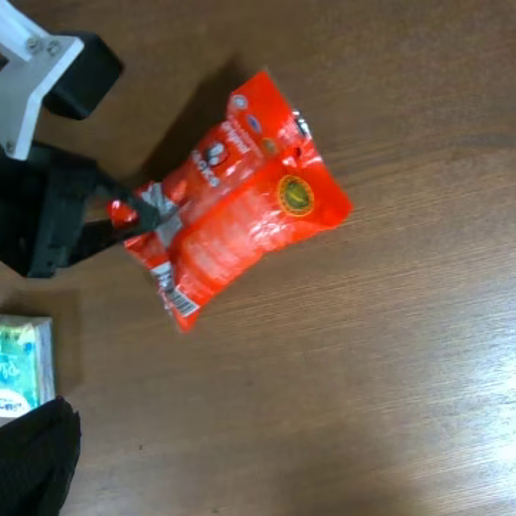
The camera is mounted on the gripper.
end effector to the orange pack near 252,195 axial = 8.9 in
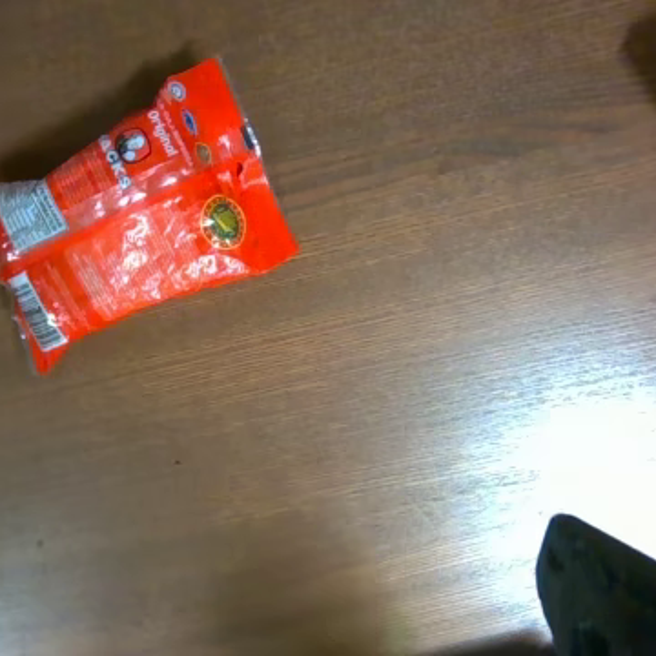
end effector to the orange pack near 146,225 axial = 9.0 in
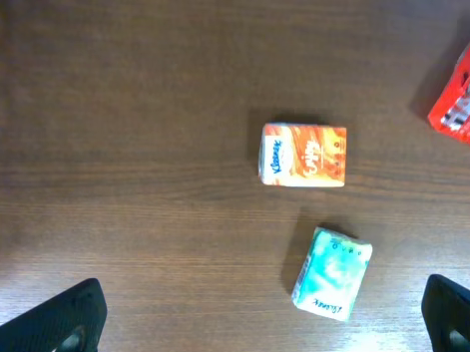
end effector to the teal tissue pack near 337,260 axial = 6.3 in
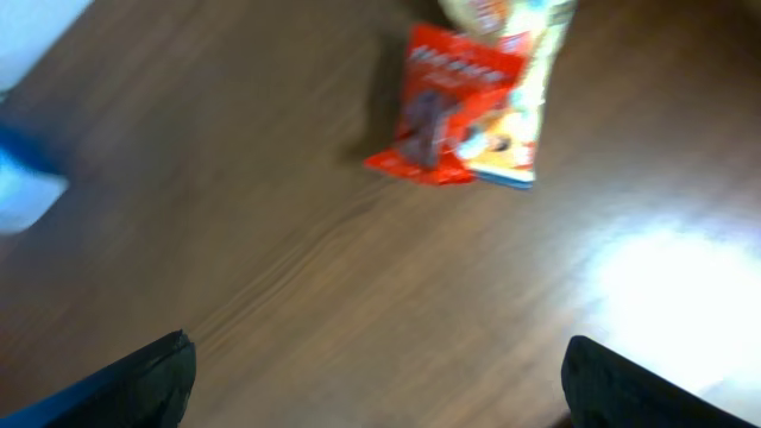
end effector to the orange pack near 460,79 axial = 11.8 in
